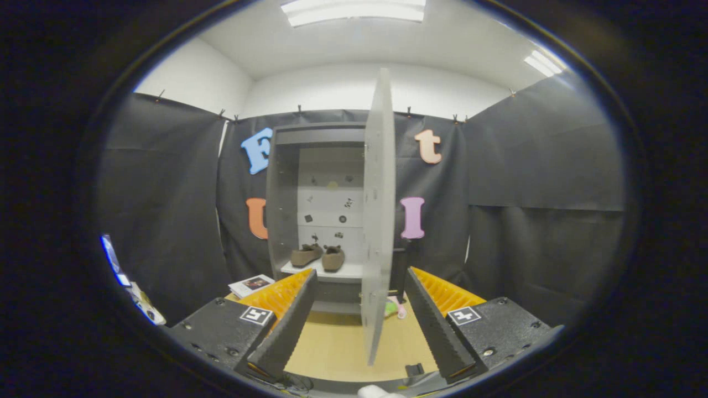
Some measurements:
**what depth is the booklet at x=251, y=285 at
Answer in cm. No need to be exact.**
The distance from the camera to the booklet at x=251, y=285 is 75 cm.

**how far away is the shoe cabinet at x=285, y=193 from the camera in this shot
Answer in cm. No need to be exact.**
In camera coordinates, the shoe cabinet at x=285, y=193 has a depth of 73 cm.

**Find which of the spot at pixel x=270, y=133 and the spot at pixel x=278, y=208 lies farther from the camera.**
Between the spot at pixel x=270, y=133 and the spot at pixel x=278, y=208, the greater distance from the camera belongs to the spot at pixel x=270, y=133.

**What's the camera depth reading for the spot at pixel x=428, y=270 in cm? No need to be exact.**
From where the picture was taken, the spot at pixel x=428, y=270 is about 119 cm away.

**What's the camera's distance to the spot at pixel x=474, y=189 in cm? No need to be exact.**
The spot at pixel x=474, y=189 is at a depth of 108 cm.

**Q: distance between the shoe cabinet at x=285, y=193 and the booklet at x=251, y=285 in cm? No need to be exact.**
The estimated distance from the booklet at x=251, y=285 to the shoe cabinet at x=285, y=193 is 60 cm.

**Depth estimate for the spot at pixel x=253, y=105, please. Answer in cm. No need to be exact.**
The distance between the lens and the spot at pixel x=253, y=105 is 117 cm.

